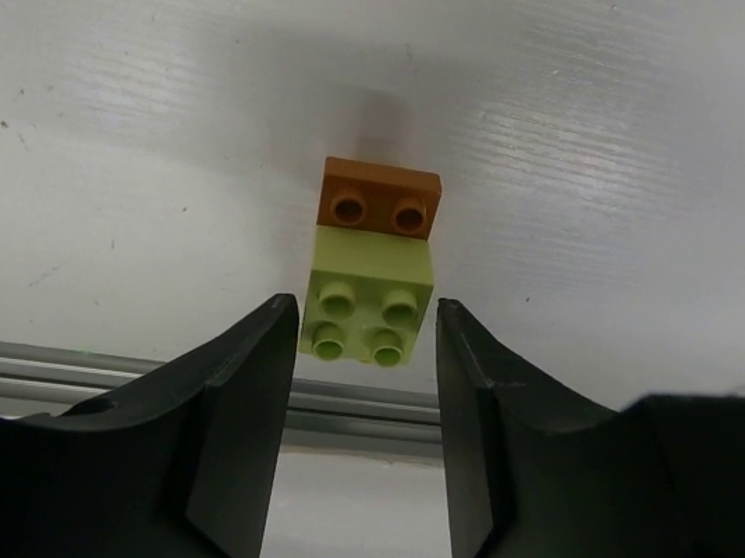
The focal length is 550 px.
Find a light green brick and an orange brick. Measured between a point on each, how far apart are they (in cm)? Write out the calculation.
Light green brick: at (369, 305), depth ≈ 14.0 cm
Orange brick: at (379, 196), depth ≈ 14.3 cm
Difference across the image ≈ 2.8 cm
Depth difference = 14.3 - 14.0 = 0.3 cm
Total distance = √(difference across the image² + depth difference²) = √(2.8² + 0.3²) = 2.8 cm
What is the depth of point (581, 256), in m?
0.194
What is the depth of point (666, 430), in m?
0.033
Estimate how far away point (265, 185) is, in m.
0.174
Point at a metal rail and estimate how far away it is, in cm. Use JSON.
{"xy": [105, 369], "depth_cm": 22.7}
